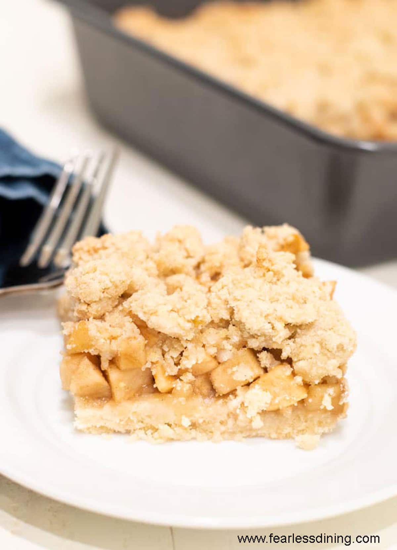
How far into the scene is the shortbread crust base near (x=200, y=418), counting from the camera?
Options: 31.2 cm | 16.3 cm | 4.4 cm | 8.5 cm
31.2 cm

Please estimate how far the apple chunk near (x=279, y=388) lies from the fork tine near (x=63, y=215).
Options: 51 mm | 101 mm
101 mm

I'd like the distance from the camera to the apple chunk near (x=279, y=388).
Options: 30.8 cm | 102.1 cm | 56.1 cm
30.8 cm

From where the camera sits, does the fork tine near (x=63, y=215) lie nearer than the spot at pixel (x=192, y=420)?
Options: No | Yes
No

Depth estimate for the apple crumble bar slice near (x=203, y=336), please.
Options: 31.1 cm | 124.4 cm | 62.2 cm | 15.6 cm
31.1 cm

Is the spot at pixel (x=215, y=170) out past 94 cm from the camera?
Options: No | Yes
No

